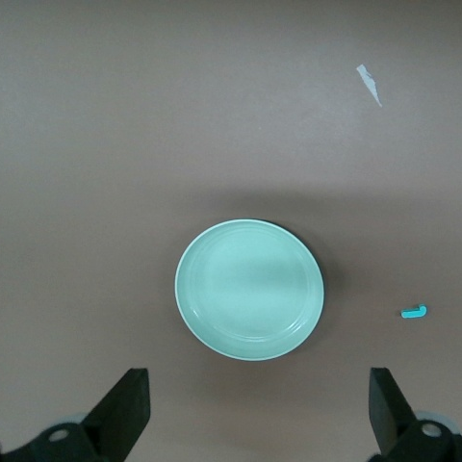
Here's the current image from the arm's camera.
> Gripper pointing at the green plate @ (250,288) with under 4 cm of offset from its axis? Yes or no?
No.
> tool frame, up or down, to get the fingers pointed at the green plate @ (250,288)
Down.
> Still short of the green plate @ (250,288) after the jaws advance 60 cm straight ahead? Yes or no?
No.
